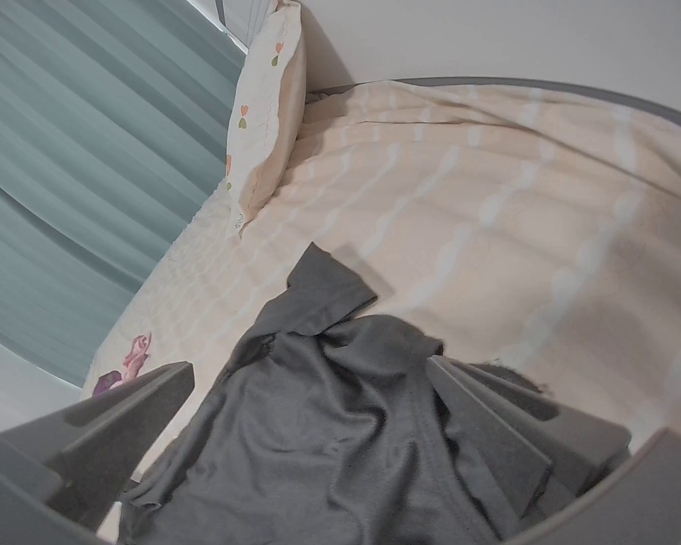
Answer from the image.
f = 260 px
(1) Judging from the image, how far is the surface at x=276, y=156 from the surface at x=177, y=229 in centimeters?
Solution: 127.5
(2) Judging from the image, how far is the surface at x=321, y=124 from the surface at x=327, y=169 in centimeters?
Solution: 17.0
(3) Judging from the image, how far is the surface at x=421, y=459 from the surface at x=83, y=186 in centimeters?
Solution: 177.7
(4) Please report the distance between the lens and the surface at x=327, y=169. In centimeters, please.
Solution: 37.1
(5) Determine whether the surface at x=353, y=284 or the surface at x=83, y=186 is closer to the camera.
Solution: surface at x=353, y=284
(6) Would the surface at x=177, y=229 be more than 200 cm from the camera in this shot? Reply YES or NO.
Solution: NO
(7) between the surface at x=276, y=156 and the surface at x=321, y=124 which is further from camera
Solution: surface at x=321, y=124
(8) At what distance from the camera does the surface at x=421, y=459 appear in centimeters?
Solution: 11.6
